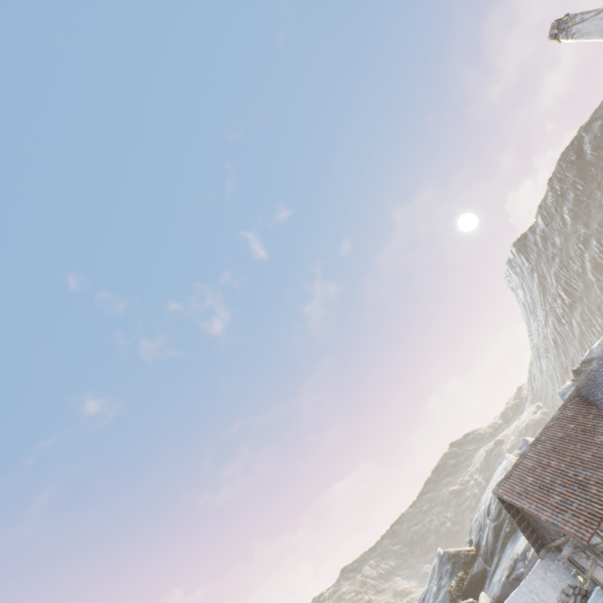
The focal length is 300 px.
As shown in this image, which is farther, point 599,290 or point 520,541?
point 599,290

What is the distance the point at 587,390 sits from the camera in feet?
54.0

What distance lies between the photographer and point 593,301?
79312mm

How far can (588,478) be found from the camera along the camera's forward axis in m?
13.3

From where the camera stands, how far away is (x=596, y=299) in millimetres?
78000

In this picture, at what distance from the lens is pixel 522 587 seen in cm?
1552

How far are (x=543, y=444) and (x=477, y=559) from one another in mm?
20724

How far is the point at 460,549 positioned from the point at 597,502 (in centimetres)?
2423

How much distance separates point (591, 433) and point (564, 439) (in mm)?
1141

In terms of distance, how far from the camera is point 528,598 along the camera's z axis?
15234 millimetres

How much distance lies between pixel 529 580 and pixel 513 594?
1099 millimetres

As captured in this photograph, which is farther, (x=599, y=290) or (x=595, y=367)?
(x=599, y=290)

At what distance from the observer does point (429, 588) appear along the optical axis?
29.6 meters

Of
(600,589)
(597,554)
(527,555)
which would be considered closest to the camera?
(597,554)

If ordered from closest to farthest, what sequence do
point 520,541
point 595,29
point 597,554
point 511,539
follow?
point 595,29
point 597,554
point 520,541
point 511,539

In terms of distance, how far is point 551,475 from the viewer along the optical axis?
14.5 m

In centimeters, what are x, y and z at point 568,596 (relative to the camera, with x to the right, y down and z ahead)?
(1310, 1449, 1479)

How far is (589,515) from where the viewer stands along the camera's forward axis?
39.7 feet

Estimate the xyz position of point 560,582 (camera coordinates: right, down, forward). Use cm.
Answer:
(1299, 1413, 1515)

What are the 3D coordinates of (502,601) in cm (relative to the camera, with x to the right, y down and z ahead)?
(1467, 2188, 2198)

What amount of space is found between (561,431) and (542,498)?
4297 millimetres

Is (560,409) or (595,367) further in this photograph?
(560,409)

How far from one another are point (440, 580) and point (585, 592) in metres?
17.3
